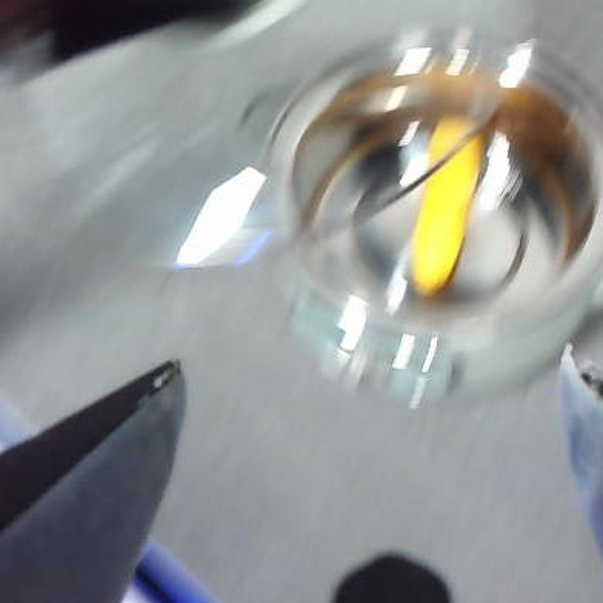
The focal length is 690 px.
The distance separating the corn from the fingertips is 36.4 cm.
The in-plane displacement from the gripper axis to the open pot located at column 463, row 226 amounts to 5.9 cm right and 9.6 cm down.
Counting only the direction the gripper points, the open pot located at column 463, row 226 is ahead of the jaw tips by 35.4 cm.
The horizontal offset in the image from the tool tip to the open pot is 5.9 cm right.
